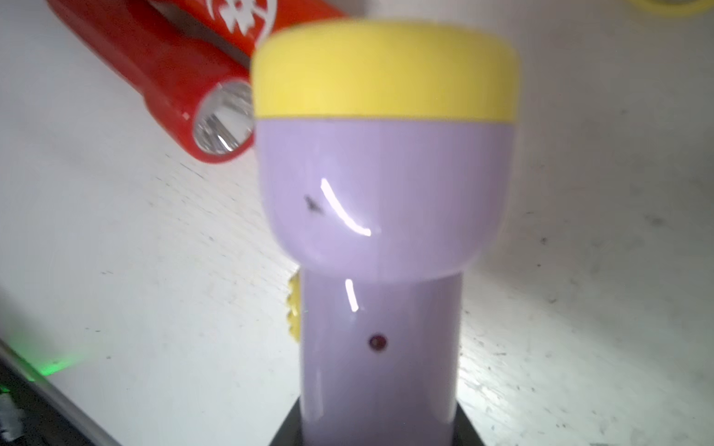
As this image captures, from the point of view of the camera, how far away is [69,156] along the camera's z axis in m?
0.224

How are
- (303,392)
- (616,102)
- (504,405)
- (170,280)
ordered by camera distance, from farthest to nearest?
(170,280) → (504,405) → (616,102) → (303,392)

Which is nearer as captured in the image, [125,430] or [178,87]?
[178,87]

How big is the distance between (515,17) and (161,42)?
15.3cm

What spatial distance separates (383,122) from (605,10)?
13.4 centimetres

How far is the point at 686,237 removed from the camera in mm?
114

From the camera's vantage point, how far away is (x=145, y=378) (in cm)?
22.6

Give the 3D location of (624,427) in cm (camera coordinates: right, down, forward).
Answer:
(11.9, 8.5, 12.7)

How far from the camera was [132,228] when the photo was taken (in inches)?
8.36

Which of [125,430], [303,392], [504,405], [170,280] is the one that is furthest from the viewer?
[125,430]

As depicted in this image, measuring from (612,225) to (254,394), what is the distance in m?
0.209

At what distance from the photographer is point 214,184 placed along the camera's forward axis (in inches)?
7.34

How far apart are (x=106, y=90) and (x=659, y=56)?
285 mm

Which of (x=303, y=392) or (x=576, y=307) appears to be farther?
(x=576, y=307)

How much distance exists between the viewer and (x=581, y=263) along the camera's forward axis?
0.127m

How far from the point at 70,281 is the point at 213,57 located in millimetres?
208

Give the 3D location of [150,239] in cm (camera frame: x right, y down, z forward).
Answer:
(-13.2, 1.1, 20.8)

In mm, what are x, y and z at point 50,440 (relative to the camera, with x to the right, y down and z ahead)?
(-241, 161, 256)

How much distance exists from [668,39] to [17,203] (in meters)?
0.397

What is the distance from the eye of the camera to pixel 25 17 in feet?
0.729

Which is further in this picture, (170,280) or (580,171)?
(170,280)

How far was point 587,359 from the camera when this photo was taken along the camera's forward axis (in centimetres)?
13.0

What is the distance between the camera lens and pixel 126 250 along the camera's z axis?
21.6 cm
